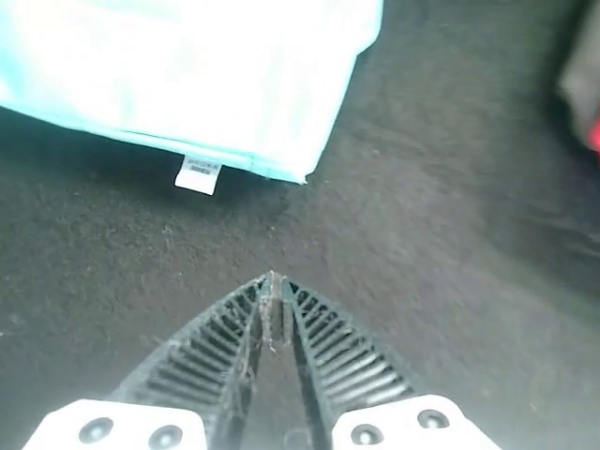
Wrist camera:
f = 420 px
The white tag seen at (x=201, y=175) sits 17.5 cm from the camera.
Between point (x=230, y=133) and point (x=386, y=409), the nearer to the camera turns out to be point (x=386, y=409).
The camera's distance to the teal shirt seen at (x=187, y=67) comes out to 16.6 cm.
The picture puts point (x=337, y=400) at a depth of 8.4 cm.
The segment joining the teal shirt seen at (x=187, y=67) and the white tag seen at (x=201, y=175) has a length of 4.2 cm.
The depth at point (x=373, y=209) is 18.0 cm.
